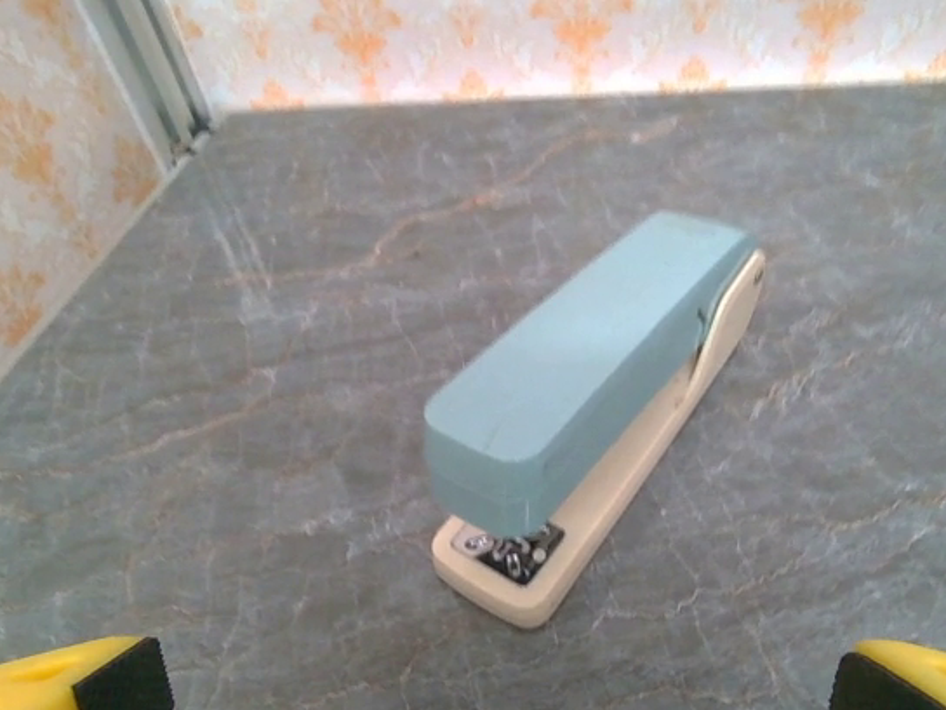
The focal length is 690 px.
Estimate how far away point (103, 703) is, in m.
0.081
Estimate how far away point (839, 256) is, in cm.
28.2
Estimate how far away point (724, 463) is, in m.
0.221
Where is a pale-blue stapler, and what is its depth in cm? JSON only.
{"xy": [545, 435], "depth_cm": 15.3}
